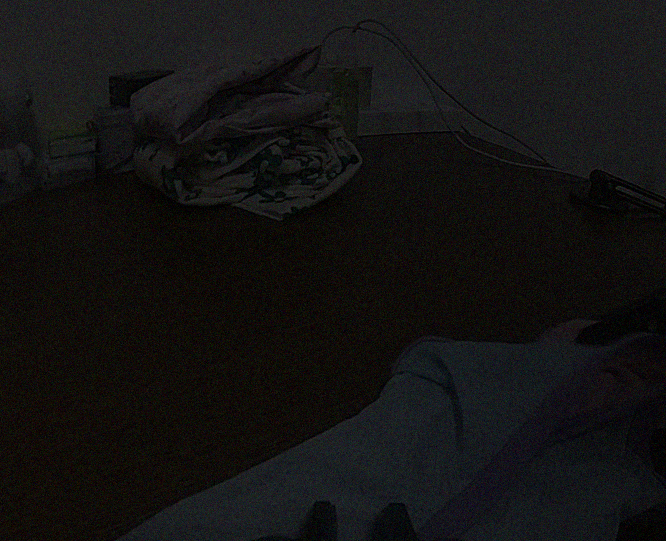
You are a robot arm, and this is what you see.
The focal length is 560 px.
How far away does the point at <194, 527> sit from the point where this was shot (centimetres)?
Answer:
Approximately 14.7 cm
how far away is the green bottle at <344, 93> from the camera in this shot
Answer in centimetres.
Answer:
Approximately 59.7 cm
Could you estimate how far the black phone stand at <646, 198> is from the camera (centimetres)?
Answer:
Approximately 50.3 cm
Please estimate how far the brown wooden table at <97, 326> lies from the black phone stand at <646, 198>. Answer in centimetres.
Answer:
Approximately 50.3 cm
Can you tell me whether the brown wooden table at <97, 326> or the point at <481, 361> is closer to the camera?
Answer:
The point at <481, 361>
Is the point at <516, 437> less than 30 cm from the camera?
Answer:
Yep
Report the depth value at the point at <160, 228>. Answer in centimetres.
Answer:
Approximately 39.9 cm
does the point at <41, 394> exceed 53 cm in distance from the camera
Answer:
Nope
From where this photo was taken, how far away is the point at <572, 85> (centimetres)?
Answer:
Approximately 86.9 cm
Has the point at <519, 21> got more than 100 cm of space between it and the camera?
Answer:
Nope
